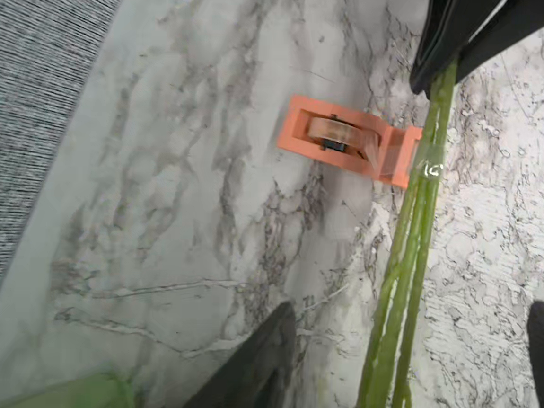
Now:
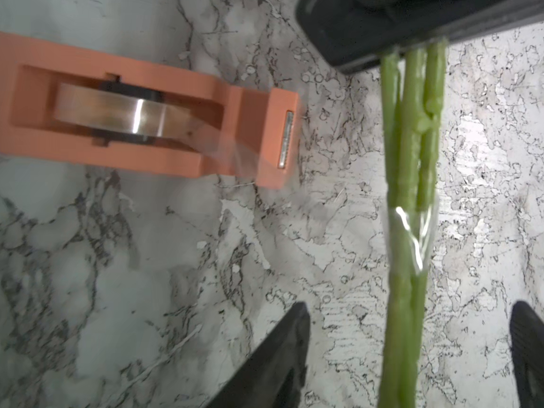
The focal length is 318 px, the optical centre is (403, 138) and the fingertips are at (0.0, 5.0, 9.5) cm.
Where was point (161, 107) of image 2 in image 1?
[352, 129]
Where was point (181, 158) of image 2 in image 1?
[357, 162]
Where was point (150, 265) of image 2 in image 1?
[328, 235]
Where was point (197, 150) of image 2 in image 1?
[366, 158]
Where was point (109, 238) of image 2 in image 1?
[312, 213]
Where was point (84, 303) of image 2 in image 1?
[294, 249]
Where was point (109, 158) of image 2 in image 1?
[325, 157]
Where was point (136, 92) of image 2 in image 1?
[342, 122]
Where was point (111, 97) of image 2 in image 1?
[332, 122]
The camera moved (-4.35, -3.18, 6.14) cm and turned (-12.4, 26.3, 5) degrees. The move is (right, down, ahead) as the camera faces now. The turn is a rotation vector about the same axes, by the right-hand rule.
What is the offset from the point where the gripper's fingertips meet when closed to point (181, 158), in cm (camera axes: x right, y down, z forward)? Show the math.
In image 1: (357, 162)
Lens distortion: small
Without the rotation = (357, 162) rotated by (12.4, -26.3, -5) degrees = (182, 102)
Shift in y = 102 - 158 = -56 px
Pixels from centre = 102 - 138 = -36 px
Depth = (focal length · move down - pixels from centre · move ahead) / shift = (318 · (-3.18) - (-36) · 6.14) / (-56) = (-1011.24 - (-221.04)) / (-56) = -790.2 / (-56) = 14.1 cm
Right of the camera = (x - centre x) · depth / focal length = (181 - 403) · 14.1 / 318 = -9.8 cm
Down from the camera = (y - centre y) · depth / focal length = (158 - 138) · 14.1 / 318 = 0.9 cm
Offset = (right, down, depth) - fingertips = (-9.8, 0.9, 14.1) - (0.0, 5.0, 9.5) = (-9.8, -4.1, 4.6) cm
Between the fingers? no
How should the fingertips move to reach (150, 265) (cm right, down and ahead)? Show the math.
In image 1: (328, 235)
Lens distortion: small
Without the rotation = (328, 235) rotated by (12.4, -26.3, -5) degrees = (158, 191)
Shift in y = 191 - 265 = -74 px
Pixels from centre = 191 - 138 = 53 px
Depth = (focal length · move down - pixels from centre · move ahead) / shift = (318 · (-3.18) - 53 · 6.14) / (-74) = (-1011.24 - 325.42) / (-74) = -1336.66 / (-74) = 18.1 cm
Right of the camera ≈ -14.5 cm
Down from the camera ≈ 6.8 cm
Offset = (right, down, depth) - fingertips = (-14.5, 6.8, 18.1) - (0.0, 5.0, 9.5) = (-14.5, 1.8, 8.6) cm
Between the fingers? no
